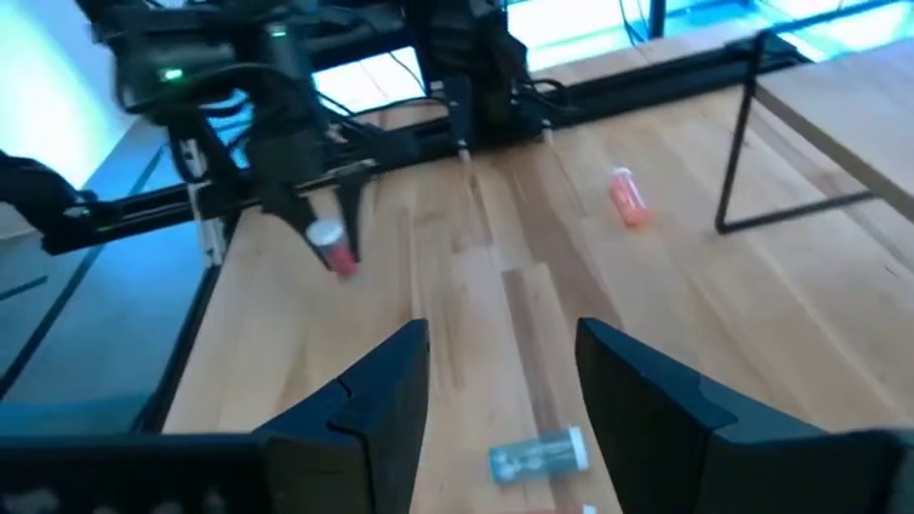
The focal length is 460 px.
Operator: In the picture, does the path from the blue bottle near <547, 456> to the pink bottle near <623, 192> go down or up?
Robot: up
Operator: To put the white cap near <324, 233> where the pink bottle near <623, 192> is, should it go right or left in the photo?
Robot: right
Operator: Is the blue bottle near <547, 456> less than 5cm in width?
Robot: yes
